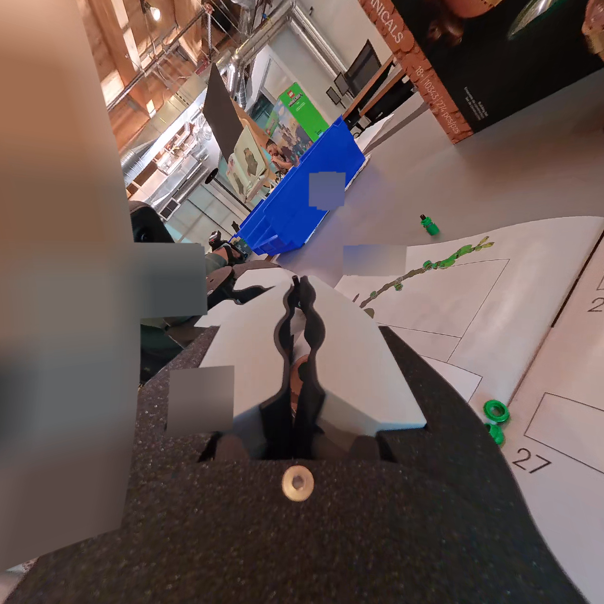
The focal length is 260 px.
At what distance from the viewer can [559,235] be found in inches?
5.13

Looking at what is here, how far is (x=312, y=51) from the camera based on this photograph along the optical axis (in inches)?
182.51

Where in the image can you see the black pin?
(294, 280)

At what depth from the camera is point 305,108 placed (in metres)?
0.872

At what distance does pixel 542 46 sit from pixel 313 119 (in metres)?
0.828

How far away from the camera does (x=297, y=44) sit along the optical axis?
4716 mm

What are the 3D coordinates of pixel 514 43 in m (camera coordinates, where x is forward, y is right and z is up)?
(0.201, 0.161, 0.197)

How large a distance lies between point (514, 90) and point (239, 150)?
1.122 meters

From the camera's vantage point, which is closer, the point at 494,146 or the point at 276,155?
the point at 494,146

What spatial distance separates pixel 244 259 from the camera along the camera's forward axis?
1.134 m

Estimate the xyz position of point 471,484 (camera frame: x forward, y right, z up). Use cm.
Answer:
(5.3, 3.4, -3.7)

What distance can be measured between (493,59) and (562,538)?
311mm

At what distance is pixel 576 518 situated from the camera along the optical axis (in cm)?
7.4

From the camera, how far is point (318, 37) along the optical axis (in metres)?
4.446

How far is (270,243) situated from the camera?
0.557m

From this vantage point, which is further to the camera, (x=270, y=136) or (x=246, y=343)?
(x=270, y=136)

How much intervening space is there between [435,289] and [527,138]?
14.7cm
